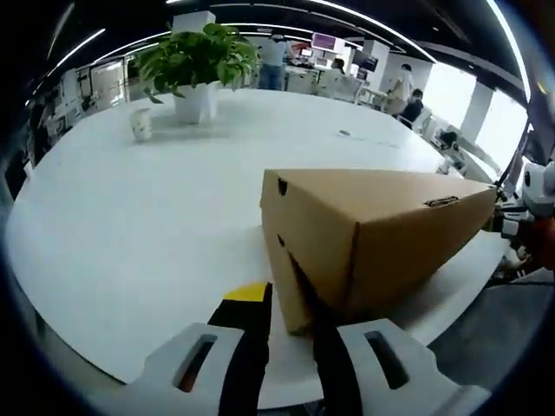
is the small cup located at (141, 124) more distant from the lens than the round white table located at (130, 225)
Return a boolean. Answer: True
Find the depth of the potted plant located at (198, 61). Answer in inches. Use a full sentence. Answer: Looking through the camera, the potted plant located at (198, 61) is about 12.6 inches away.
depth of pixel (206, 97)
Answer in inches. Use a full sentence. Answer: The distance between the lens and pixel (206, 97) is 16.8 inches.
